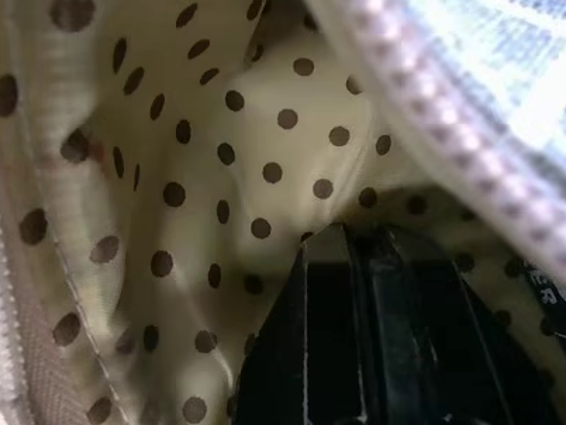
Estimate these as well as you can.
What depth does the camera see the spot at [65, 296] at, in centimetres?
The spot at [65, 296] is at a depth of 6.3 cm.
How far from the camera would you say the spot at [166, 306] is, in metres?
The depth of the spot at [166, 306] is 0.080 m.
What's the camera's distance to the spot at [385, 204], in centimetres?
In this image, the depth of the spot at [385, 204] is roughly 9.3 cm.
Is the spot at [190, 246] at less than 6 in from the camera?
yep
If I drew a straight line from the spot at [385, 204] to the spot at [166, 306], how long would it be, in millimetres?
A string stretched from the spot at [385, 204] to the spot at [166, 306] would measure 39 mm.
